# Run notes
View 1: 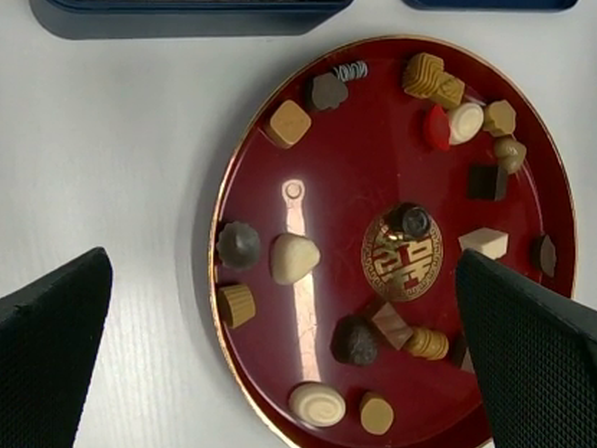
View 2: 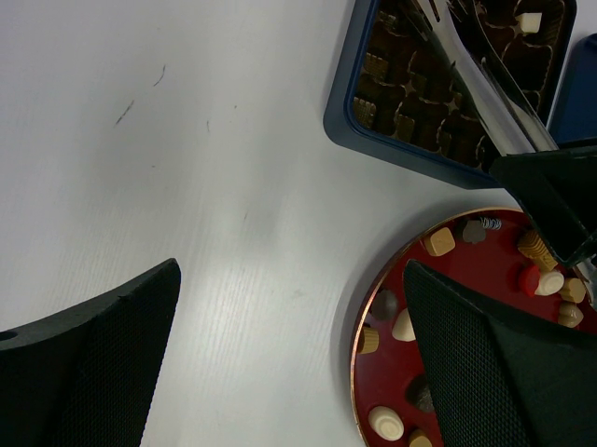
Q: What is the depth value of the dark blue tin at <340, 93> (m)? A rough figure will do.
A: 0.29 m
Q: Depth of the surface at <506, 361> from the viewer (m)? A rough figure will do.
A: 0.08 m
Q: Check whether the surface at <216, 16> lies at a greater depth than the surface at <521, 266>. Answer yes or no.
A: No
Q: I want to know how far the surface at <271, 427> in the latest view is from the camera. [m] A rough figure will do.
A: 0.34 m
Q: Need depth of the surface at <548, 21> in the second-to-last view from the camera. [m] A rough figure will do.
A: 0.47 m
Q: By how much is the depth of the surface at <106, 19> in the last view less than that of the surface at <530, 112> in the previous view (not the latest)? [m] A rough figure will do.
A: 0.15 m
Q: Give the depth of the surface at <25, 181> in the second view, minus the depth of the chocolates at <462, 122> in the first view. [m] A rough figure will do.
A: -0.14 m
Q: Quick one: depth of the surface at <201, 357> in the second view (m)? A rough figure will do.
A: 0.32 m
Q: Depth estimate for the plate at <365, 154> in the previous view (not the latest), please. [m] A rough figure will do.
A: 0.40 m
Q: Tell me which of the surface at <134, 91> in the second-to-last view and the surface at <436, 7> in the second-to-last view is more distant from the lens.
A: The surface at <436, 7> in the second-to-last view
